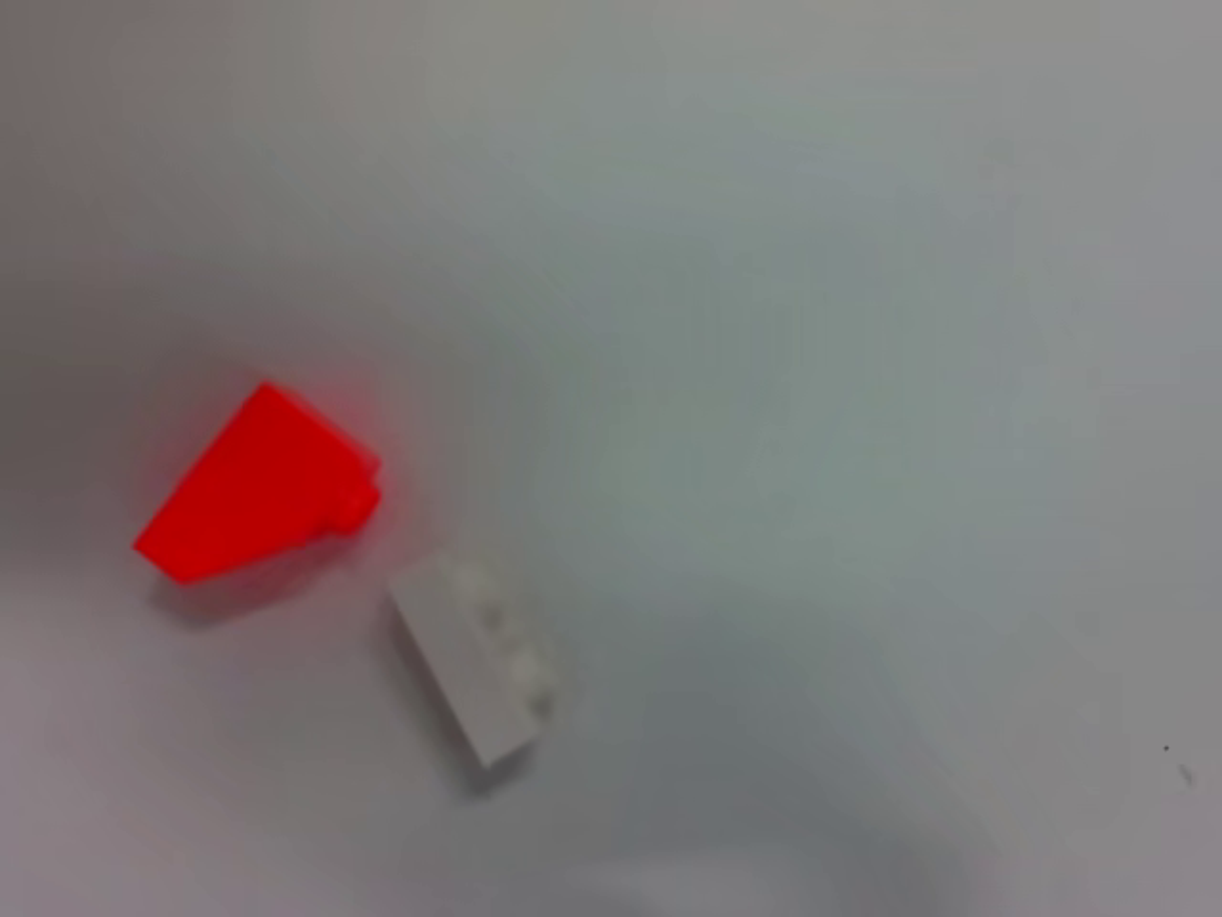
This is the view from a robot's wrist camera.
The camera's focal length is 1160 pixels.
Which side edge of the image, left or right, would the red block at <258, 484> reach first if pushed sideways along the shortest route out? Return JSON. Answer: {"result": "left"}
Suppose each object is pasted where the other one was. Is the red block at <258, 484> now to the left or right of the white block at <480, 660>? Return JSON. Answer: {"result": "right"}
